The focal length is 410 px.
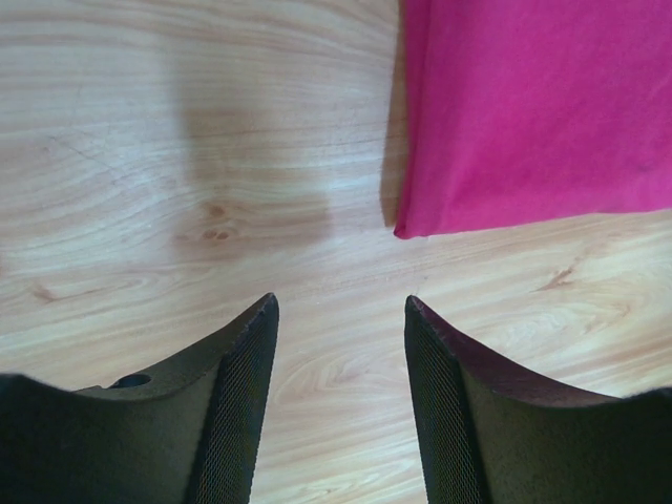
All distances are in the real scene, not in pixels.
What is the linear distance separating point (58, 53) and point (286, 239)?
105 mm

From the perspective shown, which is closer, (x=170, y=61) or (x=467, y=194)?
(x=170, y=61)

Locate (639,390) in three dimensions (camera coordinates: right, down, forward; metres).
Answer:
(0.227, 0.104, 0.310)

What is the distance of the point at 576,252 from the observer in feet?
0.768

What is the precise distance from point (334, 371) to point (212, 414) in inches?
5.95

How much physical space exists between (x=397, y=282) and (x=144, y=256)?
0.389 ft

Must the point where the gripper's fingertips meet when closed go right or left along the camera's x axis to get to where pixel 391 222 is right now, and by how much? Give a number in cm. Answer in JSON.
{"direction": "right", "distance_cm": 2.4}

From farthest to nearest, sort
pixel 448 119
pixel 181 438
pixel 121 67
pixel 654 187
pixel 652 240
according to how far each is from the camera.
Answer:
pixel 652 240
pixel 654 187
pixel 448 119
pixel 121 67
pixel 181 438

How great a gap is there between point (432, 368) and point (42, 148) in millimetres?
153

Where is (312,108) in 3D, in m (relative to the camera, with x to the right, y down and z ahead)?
(-0.012, -0.059, 0.164)

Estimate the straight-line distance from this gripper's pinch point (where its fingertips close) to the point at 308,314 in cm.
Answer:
5.8

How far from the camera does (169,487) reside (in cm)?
6.5

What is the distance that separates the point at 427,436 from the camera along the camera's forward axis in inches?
4.33

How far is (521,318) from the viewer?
0.802ft

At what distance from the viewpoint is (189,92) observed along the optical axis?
0.494ft

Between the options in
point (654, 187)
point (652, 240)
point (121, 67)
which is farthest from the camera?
point (652, 240)

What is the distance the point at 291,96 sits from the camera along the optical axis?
0.526 ft

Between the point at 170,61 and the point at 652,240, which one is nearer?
the point at 170,61

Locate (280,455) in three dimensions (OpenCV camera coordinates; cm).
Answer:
(-3.7, 11.8, 23.9)

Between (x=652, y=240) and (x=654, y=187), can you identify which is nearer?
(x=654, y=187)

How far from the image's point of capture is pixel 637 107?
190 millimetres

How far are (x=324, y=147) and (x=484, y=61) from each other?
0.071 m

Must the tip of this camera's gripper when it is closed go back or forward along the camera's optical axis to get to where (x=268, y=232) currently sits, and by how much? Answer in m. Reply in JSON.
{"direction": "forward", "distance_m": 0.032}

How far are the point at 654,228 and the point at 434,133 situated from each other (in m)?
0.169

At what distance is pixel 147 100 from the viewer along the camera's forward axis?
0.485 feet

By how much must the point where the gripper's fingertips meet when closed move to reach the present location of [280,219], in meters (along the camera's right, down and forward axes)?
(-0.026, -0.036, 0.031)

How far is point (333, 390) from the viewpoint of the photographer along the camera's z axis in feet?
0.752
